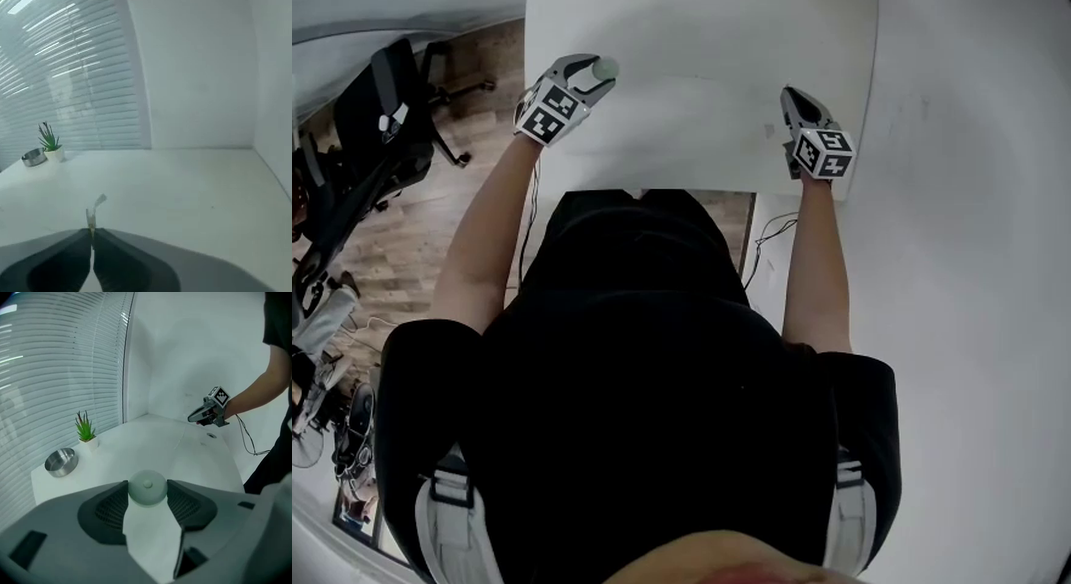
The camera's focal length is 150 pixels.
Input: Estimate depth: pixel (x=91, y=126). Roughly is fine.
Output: About 19 inches
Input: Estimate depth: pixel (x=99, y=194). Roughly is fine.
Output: About 11 inches
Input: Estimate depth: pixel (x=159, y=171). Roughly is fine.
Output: About 13 inches
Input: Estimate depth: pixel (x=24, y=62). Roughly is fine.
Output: About 15 inches
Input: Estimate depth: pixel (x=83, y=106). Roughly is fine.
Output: About 17 inches
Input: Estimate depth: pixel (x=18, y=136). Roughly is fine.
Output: About 21 inches
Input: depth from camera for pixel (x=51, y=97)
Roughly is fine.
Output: About 17 inches
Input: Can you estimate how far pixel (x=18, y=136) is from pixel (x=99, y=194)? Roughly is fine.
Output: About 23 inches
